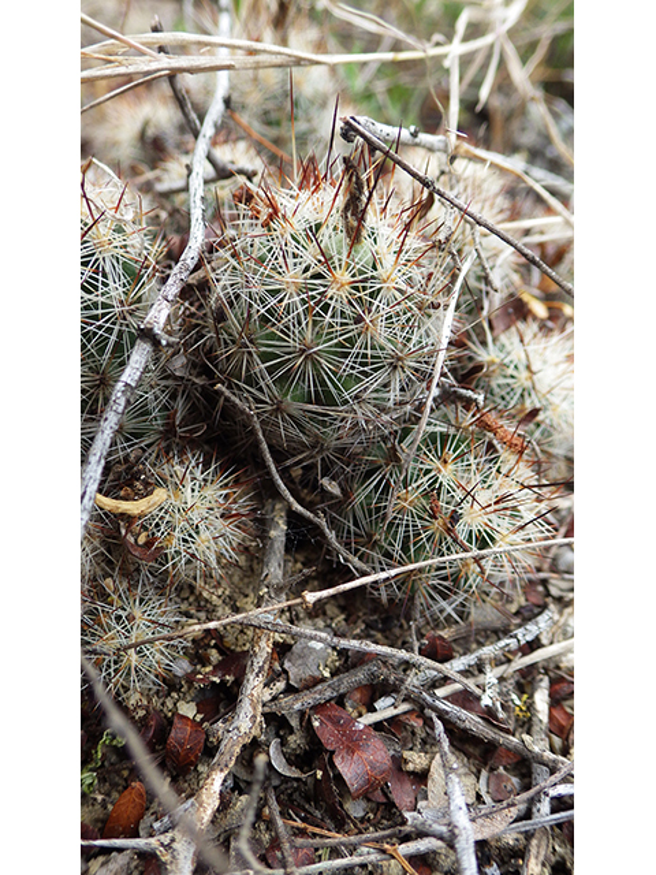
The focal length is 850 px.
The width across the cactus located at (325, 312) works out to 6 centimeters.
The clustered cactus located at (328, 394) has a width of 11 centimeters.
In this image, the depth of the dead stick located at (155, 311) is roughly 15 centimeters.
